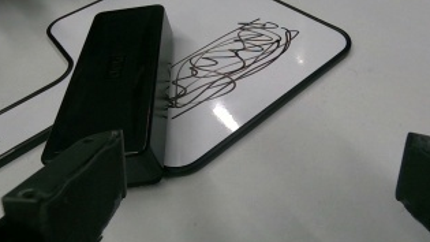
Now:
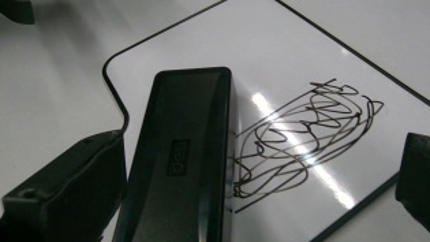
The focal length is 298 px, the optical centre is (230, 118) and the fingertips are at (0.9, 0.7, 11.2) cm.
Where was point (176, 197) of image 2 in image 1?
[112, 92]
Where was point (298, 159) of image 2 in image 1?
[227, 75]
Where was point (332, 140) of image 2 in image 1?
[256, 59]
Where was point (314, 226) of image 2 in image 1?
[241, 120]
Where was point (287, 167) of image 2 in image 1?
[217, 82]
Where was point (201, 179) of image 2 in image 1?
[134, 79]
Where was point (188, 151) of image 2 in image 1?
[123, 62]
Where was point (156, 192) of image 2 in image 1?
[93, 91]
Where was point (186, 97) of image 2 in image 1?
[122, 27]
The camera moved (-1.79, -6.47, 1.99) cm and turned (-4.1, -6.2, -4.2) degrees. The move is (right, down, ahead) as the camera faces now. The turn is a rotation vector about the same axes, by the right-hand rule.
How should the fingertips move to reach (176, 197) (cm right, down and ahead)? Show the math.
Match in image 1: (112, 92)
Lens distortion: small
Corrected for the turn = (112, 92) rotated by (4.1, 6.2, 4.2) degrees = (150, 64)
Shift in y = 64 - 197 = -133 px
Pixels from centre = 64 - 118 = -54 px
Depth = (focal length * move down - pixels from centre * move ahead) / shift = (298 * (-6.47) - (-54) * 1.99) / (-133) = (-1928.06 - (-107.46)) / (-133) = -1820.6 / (-133) = 13.7 cm
Right of the camera = (x - centre x) * depth / focal length = (176 - 230) * 13.7 / 298 = -2.5 cm
Down from the camera = (y - centre y) * depth / focal length = (197 - 118) * 13.7 / 298 = 3.6 cm
Offset = (right, down, depth) - fingertips = (-2.5, 3.6, 13.7) - (0.9, 0.7, 11.2) = (-3.4, 2.9, 2.5) cm
Between the fingers? no
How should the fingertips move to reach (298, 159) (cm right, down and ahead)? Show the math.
Match in image 1: (227, 75)
Lens distortion: small
Corrected for the turn = (227, 75) rotated by (4.1, 6.2, 4.2) degrees = (264, 54)
Shift in y = 54 - 159 = -105 px
Pixels from centre = 54 - 118 = -64 px
Depth = (focal length * move down - pixels from centre * move ahead) / shift = (298 * (-6.47) - (-64) * 1.99) / (-105) = (-1928.06 - (-127.36)) / (-105) = -1800.7 / (-105) = 17.1 cm
Right of the camera = (x - centre x) * depth / focal length = (298 - 230) * 17.1 / 298 = 3.9 cm
Down from the camera = (y - centre y) * depth / focal length = (159 - 118) * 17.1 / 298 = 2.4 cm
Offset = (right, down, depth) - fingertips = (3.9, 2.4, 17.1) - (0.9, 0.7, 11.2) = (3.0, 1.7, 5.9) cm
Between the fingers? no
